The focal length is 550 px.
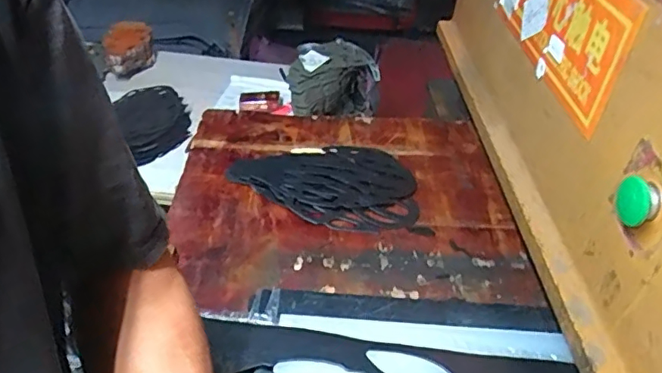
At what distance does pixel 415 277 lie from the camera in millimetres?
685

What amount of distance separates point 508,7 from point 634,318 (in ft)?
1.575

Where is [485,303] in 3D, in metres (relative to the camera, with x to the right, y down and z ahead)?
(0.182, 0.138, 0.648)

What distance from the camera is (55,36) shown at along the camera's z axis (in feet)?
0.946

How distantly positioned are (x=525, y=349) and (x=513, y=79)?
1.170 feet

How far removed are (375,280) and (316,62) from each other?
0.566 metres

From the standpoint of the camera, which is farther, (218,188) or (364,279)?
(218,188)

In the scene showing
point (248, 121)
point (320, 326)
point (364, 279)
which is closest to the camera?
point (320, 326)

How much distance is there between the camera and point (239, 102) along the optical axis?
1.232 m

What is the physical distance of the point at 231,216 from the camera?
0.753 metres

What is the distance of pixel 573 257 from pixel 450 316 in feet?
0.485

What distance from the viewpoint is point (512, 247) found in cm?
73.1

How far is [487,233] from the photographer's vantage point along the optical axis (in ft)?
2.453

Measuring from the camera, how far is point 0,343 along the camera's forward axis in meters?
0.264

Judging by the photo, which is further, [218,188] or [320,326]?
[218,188]

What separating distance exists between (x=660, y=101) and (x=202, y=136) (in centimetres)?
66.9

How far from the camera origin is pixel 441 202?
2.638 feet

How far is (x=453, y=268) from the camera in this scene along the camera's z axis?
0.697 metres

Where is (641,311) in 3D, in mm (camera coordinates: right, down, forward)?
(245, 99, 433)

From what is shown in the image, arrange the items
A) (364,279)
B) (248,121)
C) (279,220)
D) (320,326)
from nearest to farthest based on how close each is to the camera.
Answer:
(320,326) → (364,279) → (279,220) → (248,121)

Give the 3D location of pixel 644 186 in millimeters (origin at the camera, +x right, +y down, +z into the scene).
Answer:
(244, 0, 429)

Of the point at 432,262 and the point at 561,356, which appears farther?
the point at 432,262

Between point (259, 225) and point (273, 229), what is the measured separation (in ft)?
0.067
